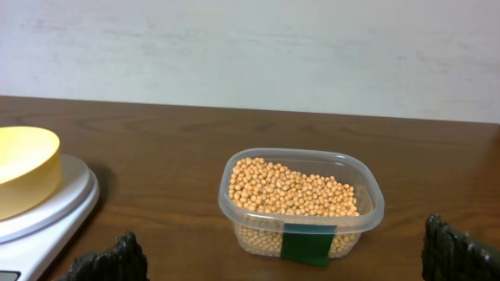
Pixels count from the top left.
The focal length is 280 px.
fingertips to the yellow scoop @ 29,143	35.0 cm
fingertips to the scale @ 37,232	28.8 cm
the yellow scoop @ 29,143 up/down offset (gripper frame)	4.6 cm down
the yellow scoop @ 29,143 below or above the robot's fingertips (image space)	above
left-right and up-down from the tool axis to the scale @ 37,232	22.8 cm left, 10.8 cm down
